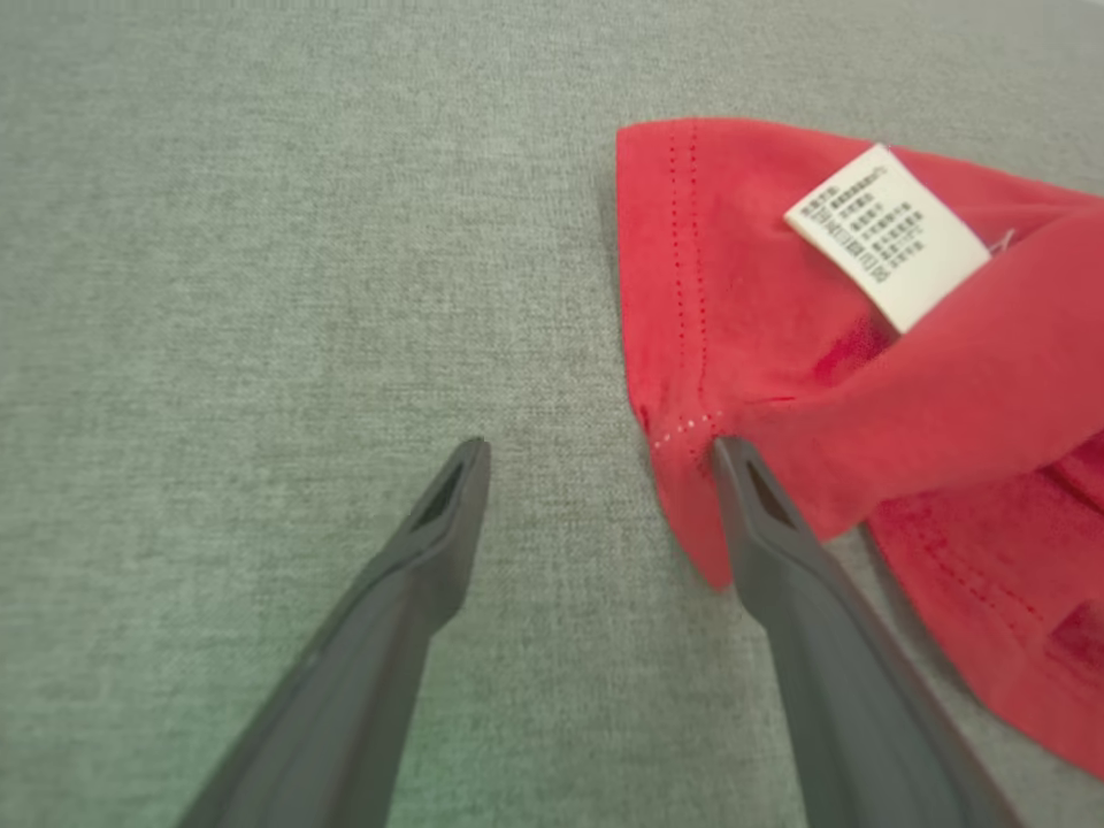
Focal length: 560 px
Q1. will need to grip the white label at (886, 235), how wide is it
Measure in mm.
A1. 33

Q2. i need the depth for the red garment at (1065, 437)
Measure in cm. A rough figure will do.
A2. 10

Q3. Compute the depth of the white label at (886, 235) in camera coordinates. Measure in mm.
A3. 110

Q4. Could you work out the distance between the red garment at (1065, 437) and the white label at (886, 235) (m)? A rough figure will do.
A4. 0.05

